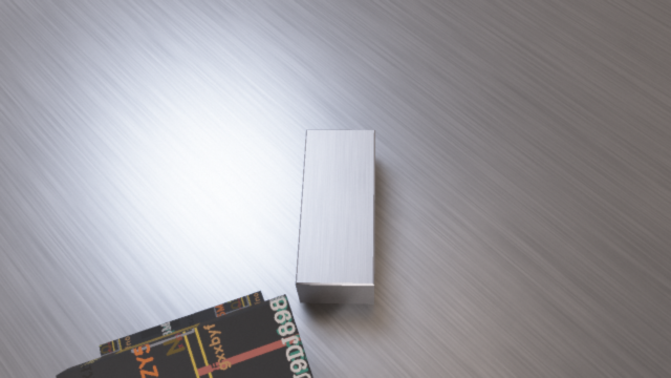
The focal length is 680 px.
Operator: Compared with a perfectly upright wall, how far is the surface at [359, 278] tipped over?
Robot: 87°
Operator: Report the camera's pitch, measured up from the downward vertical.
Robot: 30°
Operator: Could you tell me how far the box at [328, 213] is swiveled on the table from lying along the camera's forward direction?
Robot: 6°
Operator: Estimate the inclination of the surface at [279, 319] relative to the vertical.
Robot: 64°
